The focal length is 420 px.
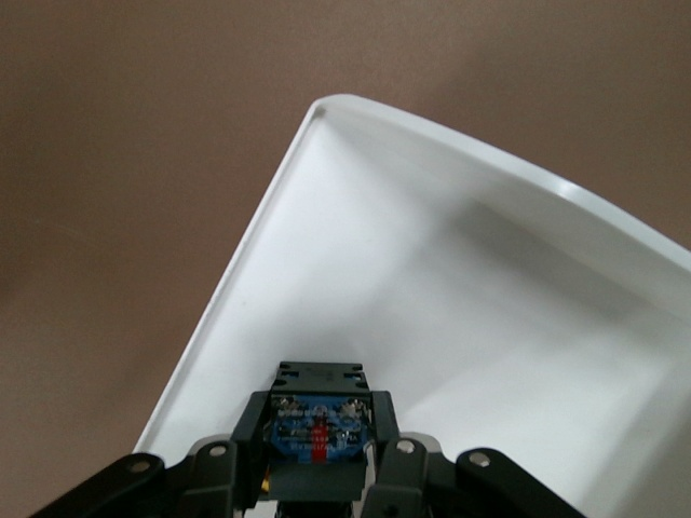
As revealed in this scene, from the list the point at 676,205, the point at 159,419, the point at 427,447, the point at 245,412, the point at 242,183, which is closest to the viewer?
the point at 427,447

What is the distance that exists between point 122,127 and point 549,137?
0.304 metres

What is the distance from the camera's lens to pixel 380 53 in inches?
11.35

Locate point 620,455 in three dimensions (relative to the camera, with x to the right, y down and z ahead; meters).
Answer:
(0.117, 0.084, 0.178)

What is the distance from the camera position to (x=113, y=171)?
28.2cm

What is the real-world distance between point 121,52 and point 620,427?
13.78 inches

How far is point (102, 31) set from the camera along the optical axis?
0.879 ft

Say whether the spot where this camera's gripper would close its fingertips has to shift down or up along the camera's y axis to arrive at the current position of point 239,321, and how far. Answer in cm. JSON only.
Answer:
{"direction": "up", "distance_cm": 3.7}

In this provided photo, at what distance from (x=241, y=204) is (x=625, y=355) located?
241 millimetres

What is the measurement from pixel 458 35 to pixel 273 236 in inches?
9.06

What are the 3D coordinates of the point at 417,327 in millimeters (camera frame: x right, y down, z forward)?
(28, 27, 170)

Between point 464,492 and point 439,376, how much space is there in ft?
0.238

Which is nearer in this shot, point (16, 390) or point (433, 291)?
point (433, 291)

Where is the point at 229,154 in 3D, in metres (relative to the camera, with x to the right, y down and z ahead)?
(-0.082, -0.074, 0.289)

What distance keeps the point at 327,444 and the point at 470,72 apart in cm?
26.8

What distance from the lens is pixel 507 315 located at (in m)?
0.168

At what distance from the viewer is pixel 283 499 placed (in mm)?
137

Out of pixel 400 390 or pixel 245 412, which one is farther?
pixel 400 390

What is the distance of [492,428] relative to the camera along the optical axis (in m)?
0.180

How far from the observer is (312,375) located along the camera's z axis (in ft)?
0.517

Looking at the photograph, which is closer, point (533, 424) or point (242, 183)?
point (533, 424)

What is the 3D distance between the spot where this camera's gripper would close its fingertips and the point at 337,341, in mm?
28

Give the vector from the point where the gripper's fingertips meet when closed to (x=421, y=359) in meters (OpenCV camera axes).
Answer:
(0.041, -0.019, 0.009)

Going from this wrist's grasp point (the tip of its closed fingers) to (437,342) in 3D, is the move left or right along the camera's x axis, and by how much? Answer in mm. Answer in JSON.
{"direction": "right", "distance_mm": 48}

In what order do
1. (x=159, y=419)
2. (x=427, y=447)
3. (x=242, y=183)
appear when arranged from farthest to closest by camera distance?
(x=242, y=183)
(x=159, y=419)
(x=427, y=447)

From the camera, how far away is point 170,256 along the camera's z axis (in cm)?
29.6

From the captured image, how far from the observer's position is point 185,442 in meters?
0.166
